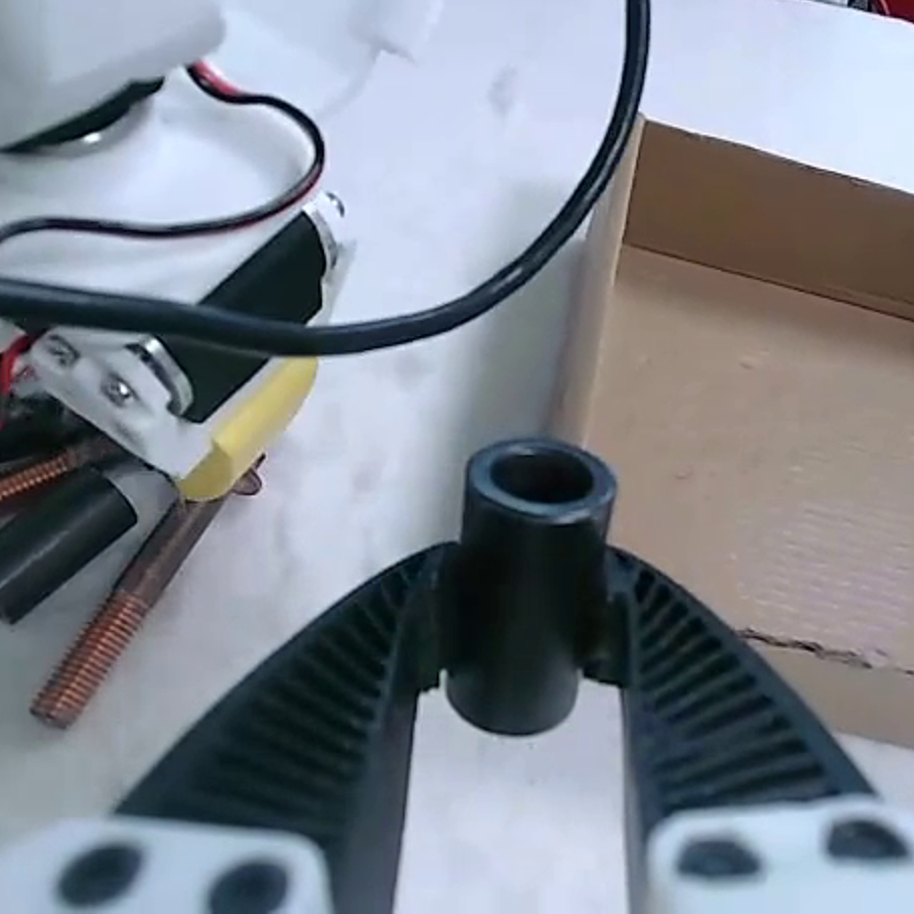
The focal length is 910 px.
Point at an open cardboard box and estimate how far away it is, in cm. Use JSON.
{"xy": [844, 248], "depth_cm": 28.0}
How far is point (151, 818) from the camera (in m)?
0.079
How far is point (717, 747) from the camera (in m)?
0.090
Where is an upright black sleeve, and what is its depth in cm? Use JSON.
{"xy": [538, 520], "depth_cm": 11.1}
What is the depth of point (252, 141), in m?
0.135
